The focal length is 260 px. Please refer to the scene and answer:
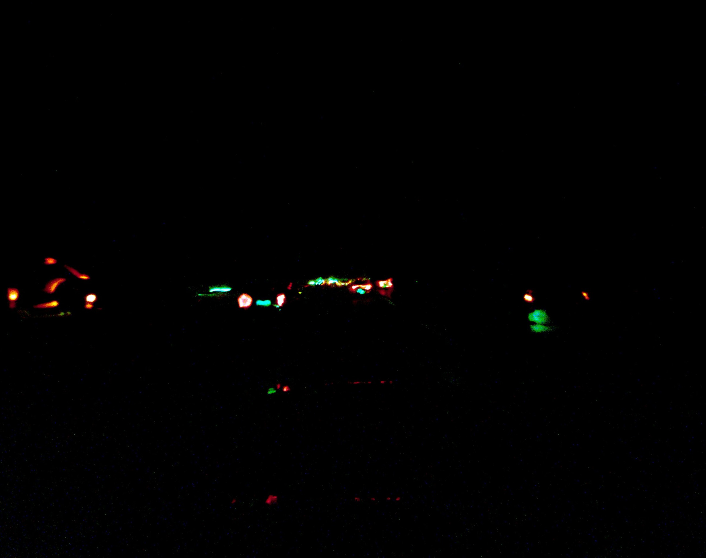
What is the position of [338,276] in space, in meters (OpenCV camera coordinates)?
(-4.38, -0.19, 61.17)

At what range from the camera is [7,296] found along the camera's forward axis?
513cm

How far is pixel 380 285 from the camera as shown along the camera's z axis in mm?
38081

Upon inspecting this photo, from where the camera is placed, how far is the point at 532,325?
5202mm

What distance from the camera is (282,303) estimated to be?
8.35m

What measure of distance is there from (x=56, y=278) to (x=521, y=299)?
10.4 metres

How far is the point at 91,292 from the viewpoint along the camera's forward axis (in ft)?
21.9

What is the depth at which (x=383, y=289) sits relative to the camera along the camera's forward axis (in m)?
38.0

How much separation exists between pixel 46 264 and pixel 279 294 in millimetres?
5155

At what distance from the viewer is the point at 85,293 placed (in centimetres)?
652

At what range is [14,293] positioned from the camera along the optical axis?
520 centimetres

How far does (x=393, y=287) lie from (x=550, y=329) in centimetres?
3328

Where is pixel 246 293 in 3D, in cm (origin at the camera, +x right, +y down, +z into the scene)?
(-346, 49, 821)

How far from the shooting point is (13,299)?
519 centimetres

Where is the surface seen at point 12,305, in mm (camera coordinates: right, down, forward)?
(-6738, 540, 5155)

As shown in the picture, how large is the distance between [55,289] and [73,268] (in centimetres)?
67
